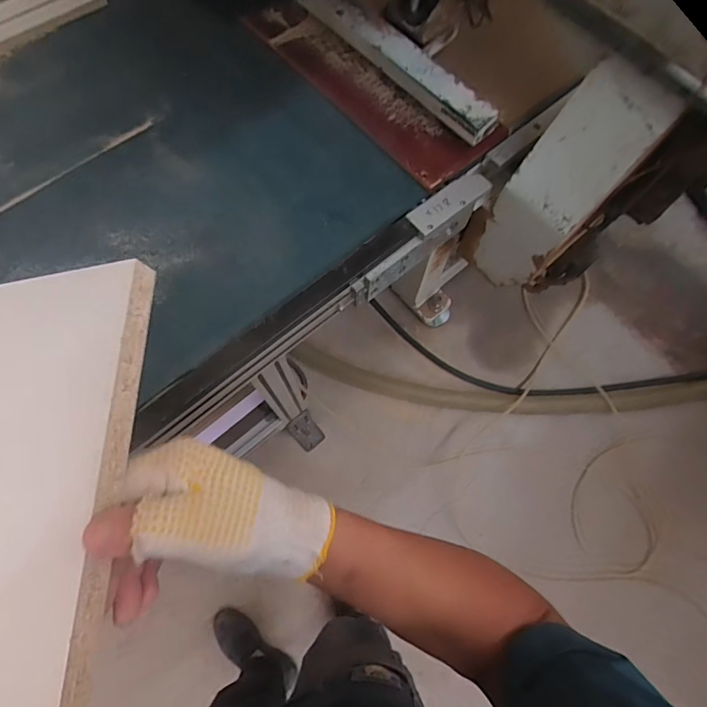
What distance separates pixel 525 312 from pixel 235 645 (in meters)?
1.332

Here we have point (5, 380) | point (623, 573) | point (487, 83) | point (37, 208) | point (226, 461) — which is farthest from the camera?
point (623, 573)

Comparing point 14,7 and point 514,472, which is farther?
point 514,472

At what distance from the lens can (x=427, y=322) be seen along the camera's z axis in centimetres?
154.3

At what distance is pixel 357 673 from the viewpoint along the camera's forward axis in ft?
1.843

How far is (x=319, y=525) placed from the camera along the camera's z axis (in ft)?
0.969

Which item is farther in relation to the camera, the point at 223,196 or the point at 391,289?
the point at 391,289

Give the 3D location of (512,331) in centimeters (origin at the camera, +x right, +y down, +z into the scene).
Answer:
(54.5, -7.5, 152.6)

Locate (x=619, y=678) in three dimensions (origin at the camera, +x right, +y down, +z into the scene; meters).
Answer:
(0.164, 0.200, 0.274)

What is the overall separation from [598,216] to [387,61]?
52.8cm

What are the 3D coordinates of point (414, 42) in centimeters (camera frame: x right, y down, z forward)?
(11.6, -59.7, 85.3)

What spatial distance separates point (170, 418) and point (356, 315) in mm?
918

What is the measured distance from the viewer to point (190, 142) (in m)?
0.890

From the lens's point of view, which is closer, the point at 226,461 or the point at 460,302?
the point at 226,461

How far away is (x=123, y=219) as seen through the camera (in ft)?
2.719

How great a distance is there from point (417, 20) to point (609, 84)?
0.378 meters

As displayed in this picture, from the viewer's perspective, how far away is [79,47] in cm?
96.9

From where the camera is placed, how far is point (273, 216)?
0.830 meters

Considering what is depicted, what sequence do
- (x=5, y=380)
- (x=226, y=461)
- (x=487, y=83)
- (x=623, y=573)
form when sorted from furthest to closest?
1. (x=623, y=573)
2. (x=487, y=83)
3. (x=5, y=380)
4. (x=226, y=461)

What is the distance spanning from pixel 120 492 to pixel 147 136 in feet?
2.844

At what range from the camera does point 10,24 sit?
963 mm

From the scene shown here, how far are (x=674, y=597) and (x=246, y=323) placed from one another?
1456mm

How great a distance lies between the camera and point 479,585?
33.9 cm
